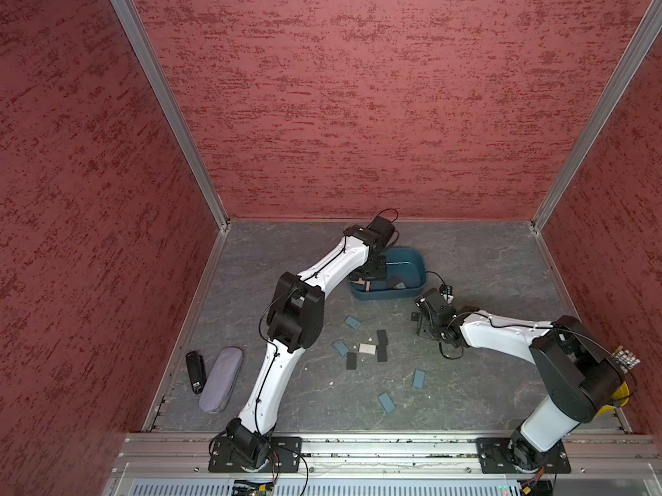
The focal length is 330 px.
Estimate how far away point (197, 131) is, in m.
0.987
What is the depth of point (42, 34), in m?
0.568
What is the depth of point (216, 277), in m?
1.081
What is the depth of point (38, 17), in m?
0.558
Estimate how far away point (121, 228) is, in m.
0.750
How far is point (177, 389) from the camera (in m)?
0.850
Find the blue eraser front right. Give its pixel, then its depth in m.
(419, 378), 0.867 m
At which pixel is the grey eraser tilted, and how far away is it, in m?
(434, 363), 0.896 m
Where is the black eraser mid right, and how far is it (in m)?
(397, 282), 1.018 m
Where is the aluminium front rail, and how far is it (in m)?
(394, 457), 0.768 m
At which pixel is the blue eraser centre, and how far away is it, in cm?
(340, 345), 91.7 cm
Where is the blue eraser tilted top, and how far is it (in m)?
(354, 323), 0.962 m
